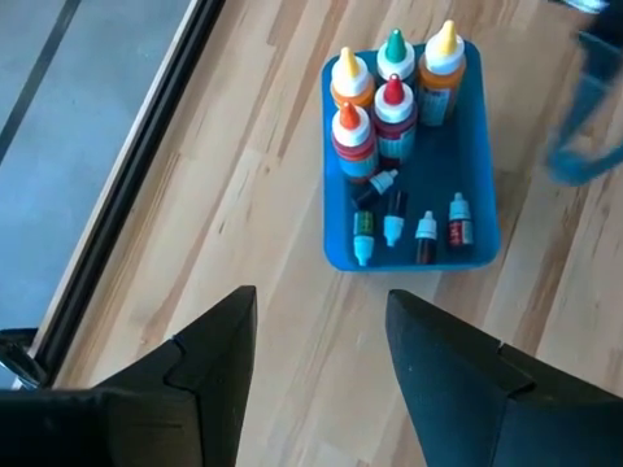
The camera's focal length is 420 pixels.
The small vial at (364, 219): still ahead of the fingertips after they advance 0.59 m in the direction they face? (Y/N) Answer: N.
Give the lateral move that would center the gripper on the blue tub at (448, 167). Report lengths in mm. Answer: For the blue tub at (448, 167): 131 mm right.
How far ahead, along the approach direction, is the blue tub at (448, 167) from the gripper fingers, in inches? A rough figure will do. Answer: I'd say 11 in.
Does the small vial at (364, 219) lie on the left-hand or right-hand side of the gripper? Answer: Right.
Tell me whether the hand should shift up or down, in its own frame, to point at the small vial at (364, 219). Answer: It's down.
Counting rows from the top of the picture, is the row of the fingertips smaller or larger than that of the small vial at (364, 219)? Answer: The row number is larger for the fingertips.
